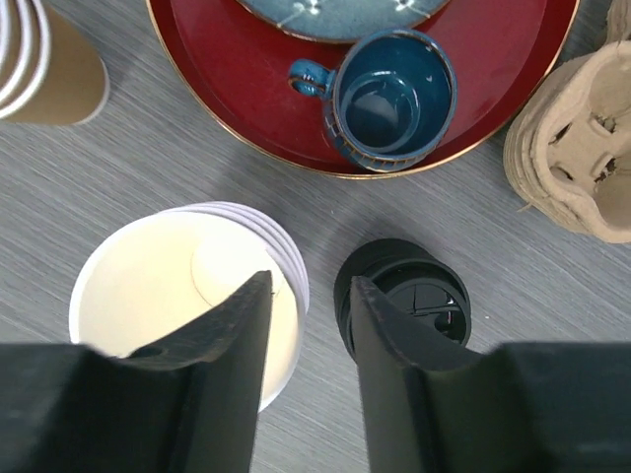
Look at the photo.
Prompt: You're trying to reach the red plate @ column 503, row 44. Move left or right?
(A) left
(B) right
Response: B

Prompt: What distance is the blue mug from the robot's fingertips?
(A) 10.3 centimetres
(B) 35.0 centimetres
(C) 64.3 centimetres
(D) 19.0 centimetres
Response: D

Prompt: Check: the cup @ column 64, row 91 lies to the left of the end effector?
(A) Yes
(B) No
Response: A

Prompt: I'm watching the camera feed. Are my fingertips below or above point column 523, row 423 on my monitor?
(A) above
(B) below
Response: A

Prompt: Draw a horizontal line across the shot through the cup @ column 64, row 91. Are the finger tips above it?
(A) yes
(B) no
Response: B

